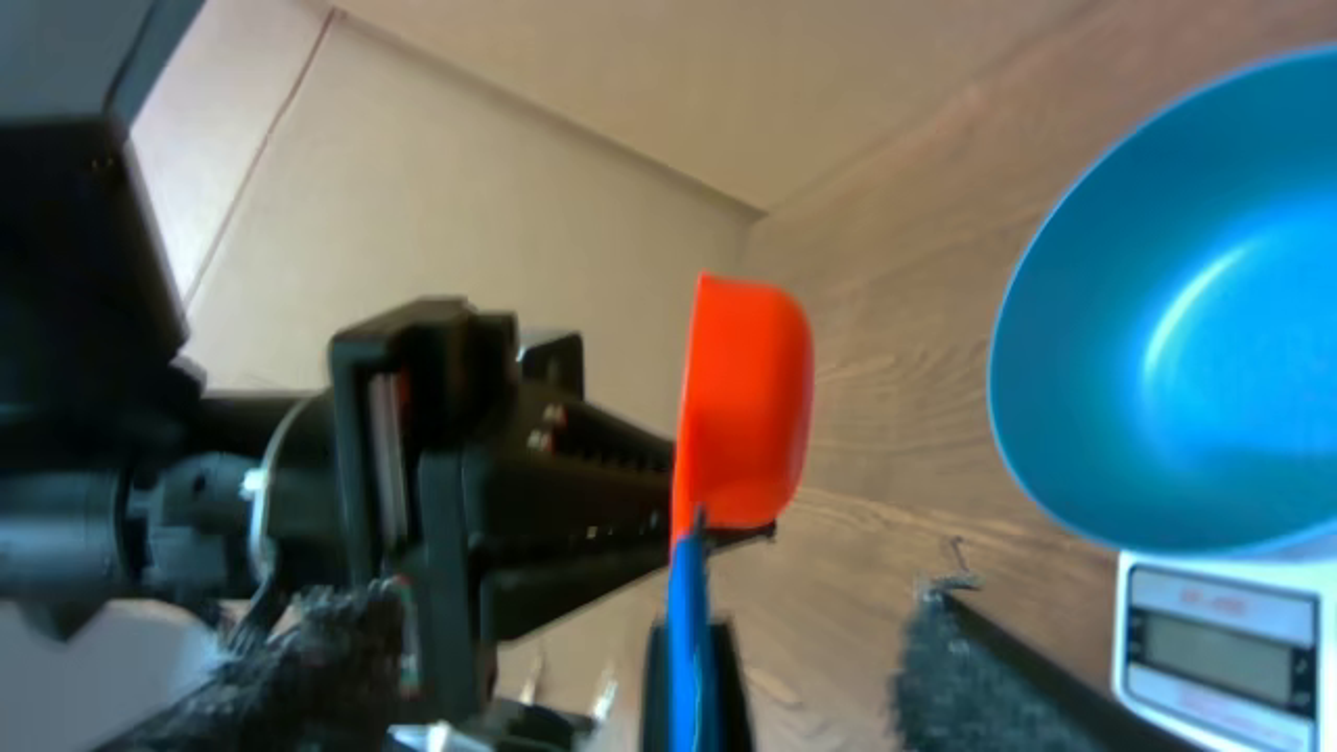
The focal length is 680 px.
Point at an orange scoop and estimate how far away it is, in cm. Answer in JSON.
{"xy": [744, 414], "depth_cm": 13.9}
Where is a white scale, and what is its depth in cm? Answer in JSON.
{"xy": [1223, 671], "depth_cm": 25.2}
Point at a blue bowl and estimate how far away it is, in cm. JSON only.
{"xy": [1162, 358], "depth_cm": 28.9}
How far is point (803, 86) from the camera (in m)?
0.661
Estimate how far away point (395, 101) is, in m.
0.903
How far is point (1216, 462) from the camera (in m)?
0.261
